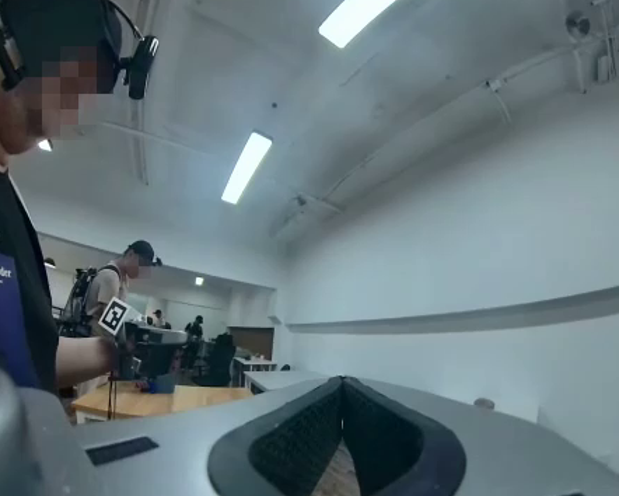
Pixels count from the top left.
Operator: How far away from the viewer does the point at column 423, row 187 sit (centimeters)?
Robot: Close to 215.3 centimeters.
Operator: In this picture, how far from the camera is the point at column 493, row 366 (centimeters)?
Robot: It's 113.8 centimeters away.
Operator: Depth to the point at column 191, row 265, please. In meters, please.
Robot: Depth: 3.773 meters.
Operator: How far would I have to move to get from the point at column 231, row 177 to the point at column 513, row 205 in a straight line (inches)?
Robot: My estimate is 114.5 inches.
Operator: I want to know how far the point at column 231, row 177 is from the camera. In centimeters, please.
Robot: Around 253.5 centimeters.
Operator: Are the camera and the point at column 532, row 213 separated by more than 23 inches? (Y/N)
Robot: Y
